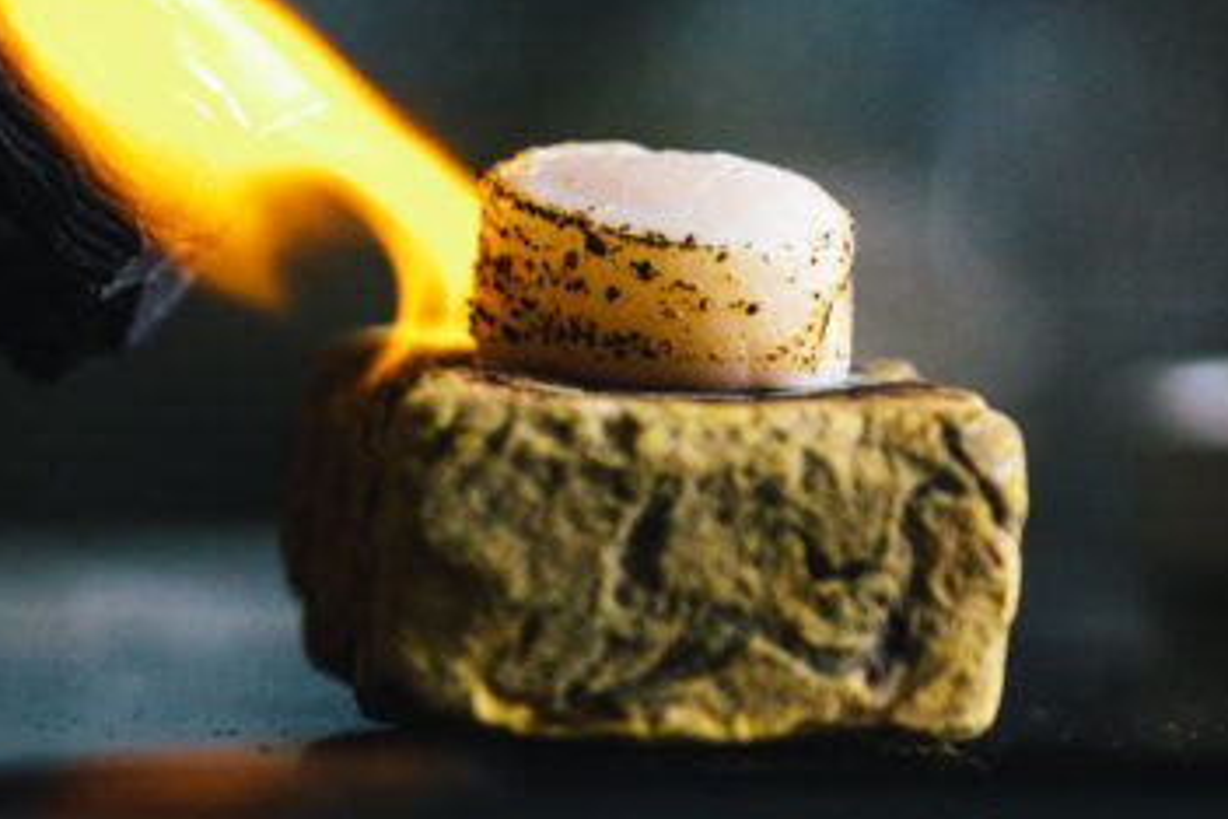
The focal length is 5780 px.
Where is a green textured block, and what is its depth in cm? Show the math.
Position in the image: (655, 551)
Edge pixels: (285, 530), (1012, 579)
Span in the image = √((1012 - 285)² + (579 - 530)²) = 729 px
Real span ≈ 7.5 cm
Distance = focal length × real span / span in the image = 5780 × 7.5 / 729 = 59.5 cm
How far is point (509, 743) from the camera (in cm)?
59.8
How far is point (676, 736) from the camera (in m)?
0.595
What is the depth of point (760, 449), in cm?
58.9
